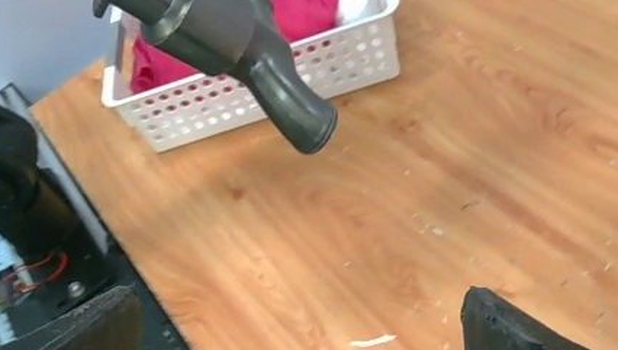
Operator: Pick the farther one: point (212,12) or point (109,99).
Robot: Point (109,99)
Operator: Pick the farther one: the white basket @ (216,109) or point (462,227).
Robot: The white basket @ (216,109)
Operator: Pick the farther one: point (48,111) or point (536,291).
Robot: Point (48,111)
